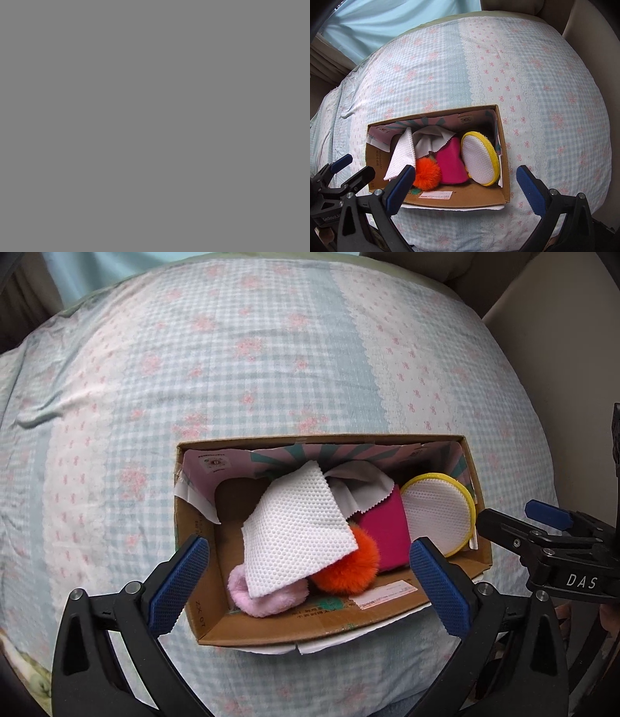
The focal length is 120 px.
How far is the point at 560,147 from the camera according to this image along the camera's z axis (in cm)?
23.8

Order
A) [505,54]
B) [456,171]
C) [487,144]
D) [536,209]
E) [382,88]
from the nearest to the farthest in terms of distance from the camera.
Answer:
[536,209] → [487,144] → [456,171] → [505,54] → [382,88]

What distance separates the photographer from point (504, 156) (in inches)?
6.95

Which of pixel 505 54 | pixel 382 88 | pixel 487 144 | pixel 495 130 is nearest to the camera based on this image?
pixel 487 144

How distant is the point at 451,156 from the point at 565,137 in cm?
30.5

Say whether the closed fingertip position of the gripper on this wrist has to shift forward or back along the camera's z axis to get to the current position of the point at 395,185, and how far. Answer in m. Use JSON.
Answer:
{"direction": "back", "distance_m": 0.052}

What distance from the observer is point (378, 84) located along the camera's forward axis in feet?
1.301

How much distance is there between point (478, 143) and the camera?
19.7 centimetres

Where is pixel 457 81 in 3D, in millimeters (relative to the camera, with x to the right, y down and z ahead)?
(-22, -148, 326)

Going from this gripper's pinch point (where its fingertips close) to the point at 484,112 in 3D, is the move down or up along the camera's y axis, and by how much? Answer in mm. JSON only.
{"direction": "up", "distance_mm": 72}

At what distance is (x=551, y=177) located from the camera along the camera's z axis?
229 mm

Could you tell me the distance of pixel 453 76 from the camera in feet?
1.084

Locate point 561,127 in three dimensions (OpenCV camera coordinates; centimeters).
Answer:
(26.3, -1.3, 24.8)

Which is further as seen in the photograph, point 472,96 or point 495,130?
point 472,96

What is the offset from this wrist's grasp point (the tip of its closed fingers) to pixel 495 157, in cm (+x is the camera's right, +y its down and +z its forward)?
(4.8, 0.3, 5.2)

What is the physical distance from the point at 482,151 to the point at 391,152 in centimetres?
28.1

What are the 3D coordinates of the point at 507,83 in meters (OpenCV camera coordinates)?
(0.119, -0.135, 0.299)

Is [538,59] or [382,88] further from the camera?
[382,88]

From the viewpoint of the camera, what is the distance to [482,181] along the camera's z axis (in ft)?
0.706

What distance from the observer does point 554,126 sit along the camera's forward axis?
9.96 inches

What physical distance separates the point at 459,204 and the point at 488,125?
0.585ft

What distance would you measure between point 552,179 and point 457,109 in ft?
0.945

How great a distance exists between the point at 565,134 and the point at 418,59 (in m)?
0.550

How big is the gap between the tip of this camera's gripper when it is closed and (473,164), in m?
0.107

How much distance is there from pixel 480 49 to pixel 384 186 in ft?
1.713

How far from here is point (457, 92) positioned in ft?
1.048

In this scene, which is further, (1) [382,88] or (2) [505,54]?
(1) [382,88]
